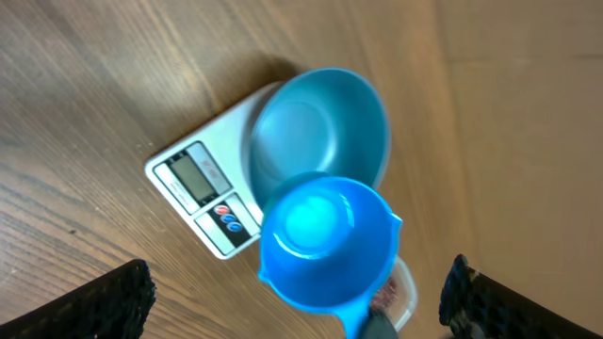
Operator: Pick the farther one: the surface at (x=473, y=144) or the surface at (x=17, y=176).
Robot: I think the surface at (x=473, y=144).
Operator: Pick the farther one: the surface at (x=497, y=301) or the surface at (x=298, y=313).
Robot: I think the surface at (x=298, y=313).
Operator: Pick the farther one: the surface at (x=343, y=161) or the surface at (x=333, y=224).
Robot: I think the surface at (x=343, y=161).
Operator: What distance separates the surface at (x=486, y=110) from the camera? In inches, please.
Robot: The camera is 20.8 inches from the surface at (x=486, y=110).
Operator: Between the surface at (x=486, y=110) and the surface at (x=298, y=313), what's the distance? In inches, please.
Robot: Straight line: 18.5 inches.
Operator: Judging from the image, how far is the surface at (x=333, y=224) from the surface at (x=17, y=176)? In inches, please.
Robot: They're about 10.5 inches apart.
Operator: How far apart are the surface at (x=497, y=301) and the surface at (x=343, y=161) in real space, point to point? In inches, please.
Robot: I'd say 12.0 inches.
